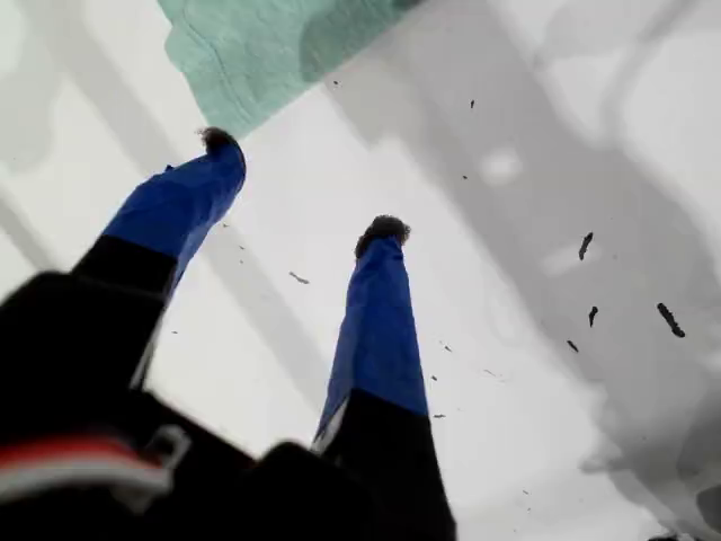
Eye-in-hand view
Query: What distance is pixel 82,169 from the camera at in cm? Use a full sentence.
Result: The distance from the camera to pixel 82,169 is 30.6cm.
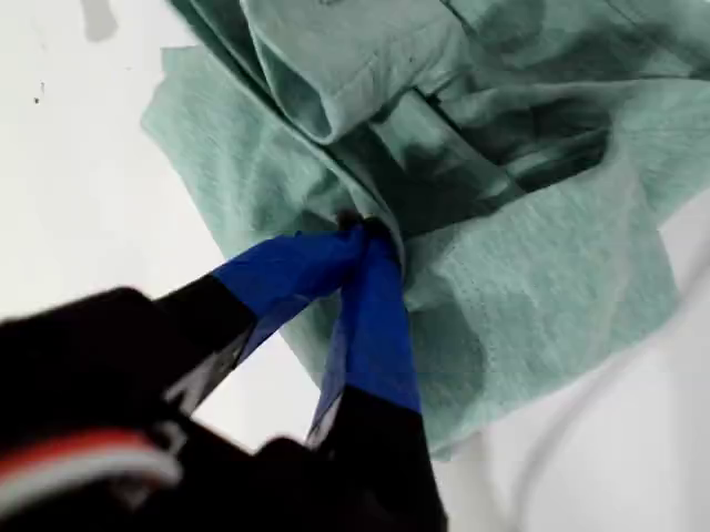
Query: What distance is pixel 498,514 from the camera at in cm? Use a full sentence.
Result: The distance from the camera to pixel 498,514 is 21.6cm.
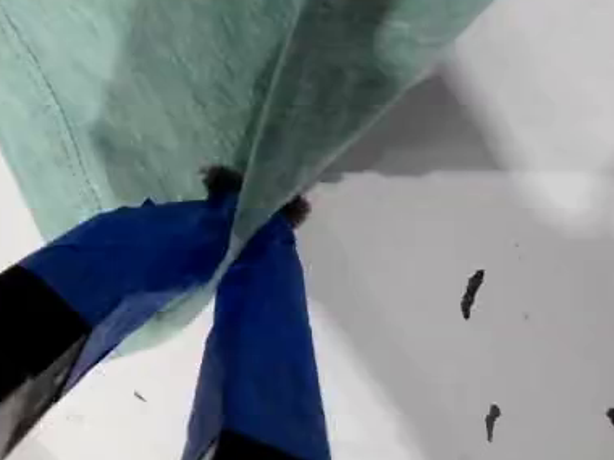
Query: What distance is pixel 417,370 from the camera at in cm? Use a full sentence.
Result: The distance from the camera to pixel 417,370 is 17.6cm.
